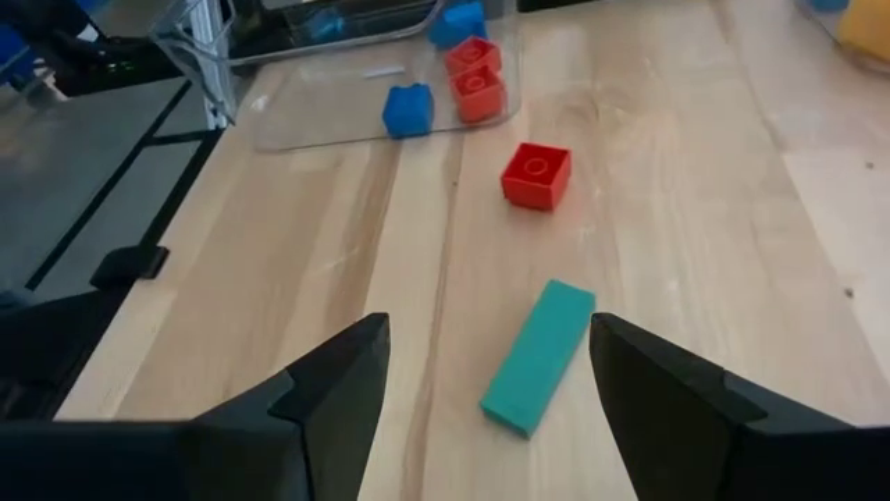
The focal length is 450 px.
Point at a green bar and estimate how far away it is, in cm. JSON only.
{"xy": [541, 354], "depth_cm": 20.4}
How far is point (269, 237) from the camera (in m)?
0.32
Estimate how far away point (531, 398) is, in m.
0.19
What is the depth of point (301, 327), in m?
0.26
